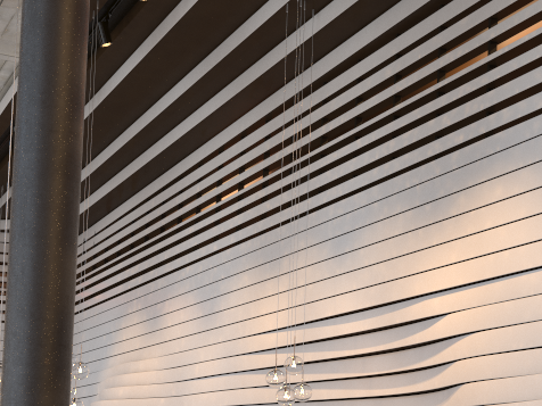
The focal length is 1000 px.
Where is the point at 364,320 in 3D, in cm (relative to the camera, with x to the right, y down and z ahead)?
(81, 101, 878)

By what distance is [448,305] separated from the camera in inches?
306

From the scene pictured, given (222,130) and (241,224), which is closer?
(241,224)

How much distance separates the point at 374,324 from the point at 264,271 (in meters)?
2.06

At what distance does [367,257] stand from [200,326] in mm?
3411

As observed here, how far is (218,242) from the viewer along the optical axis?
11.6m

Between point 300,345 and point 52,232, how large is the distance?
4.96 meters

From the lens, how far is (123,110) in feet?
40.9

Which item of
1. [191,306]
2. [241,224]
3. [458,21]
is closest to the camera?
[458,21]

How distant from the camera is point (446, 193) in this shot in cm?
799

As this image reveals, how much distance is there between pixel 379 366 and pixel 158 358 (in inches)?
178

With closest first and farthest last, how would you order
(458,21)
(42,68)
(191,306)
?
(42,68) < (458,21) < (191,306)

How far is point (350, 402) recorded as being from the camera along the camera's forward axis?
365 inches

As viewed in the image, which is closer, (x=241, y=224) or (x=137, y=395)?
(x=241, y=224)

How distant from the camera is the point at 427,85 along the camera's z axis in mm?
11760

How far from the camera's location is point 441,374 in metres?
7.94

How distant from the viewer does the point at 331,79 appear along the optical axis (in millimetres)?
10122

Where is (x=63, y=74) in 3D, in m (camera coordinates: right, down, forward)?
(-1.12, -0.69, 5.50)

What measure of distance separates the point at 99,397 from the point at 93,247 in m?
3.04

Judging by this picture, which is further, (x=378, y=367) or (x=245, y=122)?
(x=245, y=122)

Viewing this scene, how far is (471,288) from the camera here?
7574 mm

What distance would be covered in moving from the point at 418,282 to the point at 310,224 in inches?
74.1

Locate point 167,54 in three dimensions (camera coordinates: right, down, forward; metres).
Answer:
(-1.09, -1.54, 10.88)
